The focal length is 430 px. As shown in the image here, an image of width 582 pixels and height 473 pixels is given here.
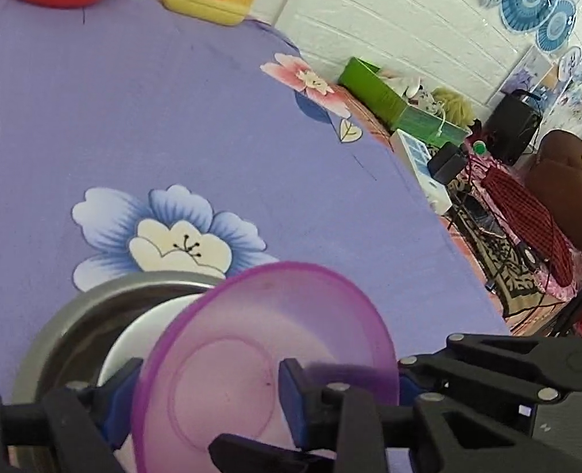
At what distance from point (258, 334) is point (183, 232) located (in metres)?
0.146

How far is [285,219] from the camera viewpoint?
32.7 cm

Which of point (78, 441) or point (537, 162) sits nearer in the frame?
point (78, 441)

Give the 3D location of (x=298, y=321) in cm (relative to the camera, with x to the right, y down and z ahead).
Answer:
(0.3, 2.8, 14.0)

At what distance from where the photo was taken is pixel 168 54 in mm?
440

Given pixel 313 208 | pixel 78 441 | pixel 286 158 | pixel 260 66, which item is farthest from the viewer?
pixel 260 66

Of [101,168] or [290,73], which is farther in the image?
[290,73]

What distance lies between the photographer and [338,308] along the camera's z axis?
0.464ft

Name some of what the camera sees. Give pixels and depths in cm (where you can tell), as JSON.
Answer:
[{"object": "steel bowl", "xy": [76, 335]}, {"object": "translucent purple plate", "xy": [265, 347], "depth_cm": 13.6}, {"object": "white dish", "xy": [138, 335]}]

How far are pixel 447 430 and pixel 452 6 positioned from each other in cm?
107.6

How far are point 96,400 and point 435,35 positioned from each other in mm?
1097

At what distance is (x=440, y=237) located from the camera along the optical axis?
43.8cm

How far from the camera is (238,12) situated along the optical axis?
23.76 inches

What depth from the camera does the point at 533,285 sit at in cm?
73.5

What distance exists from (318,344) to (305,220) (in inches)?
7.95

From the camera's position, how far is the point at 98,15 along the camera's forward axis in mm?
452

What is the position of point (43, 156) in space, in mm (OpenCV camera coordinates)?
(-163, -56, 249)

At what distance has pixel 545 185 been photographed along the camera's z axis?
1.134 meters
